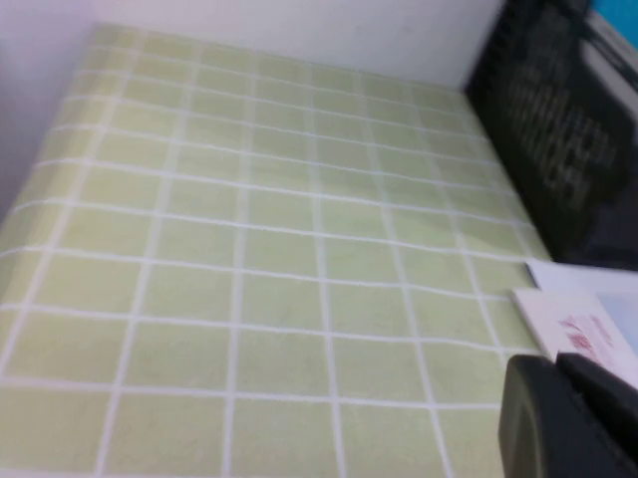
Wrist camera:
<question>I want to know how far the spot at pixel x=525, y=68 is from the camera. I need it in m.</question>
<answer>approximately 0.511 m</answer>
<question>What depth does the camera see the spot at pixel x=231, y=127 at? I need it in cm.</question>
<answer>approximately 46.4 cm</answer>
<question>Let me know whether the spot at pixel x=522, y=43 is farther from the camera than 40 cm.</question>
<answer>yep</answer>
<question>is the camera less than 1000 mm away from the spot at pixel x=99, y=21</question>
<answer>yep</answer>
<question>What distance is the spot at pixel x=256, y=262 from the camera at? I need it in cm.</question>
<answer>approximately 35.4 cm</answer>
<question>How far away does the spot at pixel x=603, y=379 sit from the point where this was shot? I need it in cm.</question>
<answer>approximately 10.1 cm</answer>
